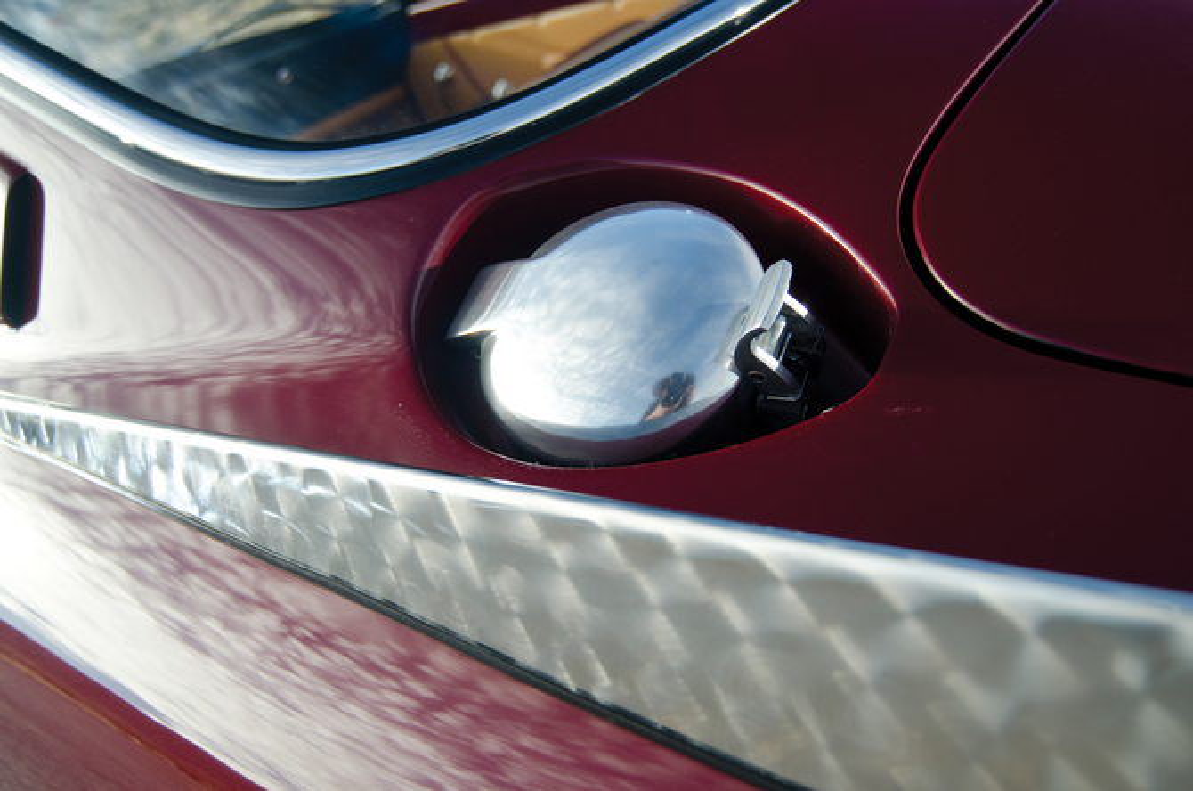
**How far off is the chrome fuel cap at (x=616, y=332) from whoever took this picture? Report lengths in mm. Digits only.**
283

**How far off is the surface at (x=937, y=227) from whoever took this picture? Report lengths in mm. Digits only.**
295

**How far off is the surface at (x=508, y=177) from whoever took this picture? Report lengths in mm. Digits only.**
338

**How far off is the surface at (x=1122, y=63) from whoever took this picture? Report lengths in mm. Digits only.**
313

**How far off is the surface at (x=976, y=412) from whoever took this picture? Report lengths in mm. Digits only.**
261

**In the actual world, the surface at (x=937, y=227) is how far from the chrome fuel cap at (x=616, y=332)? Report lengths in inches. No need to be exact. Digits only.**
4

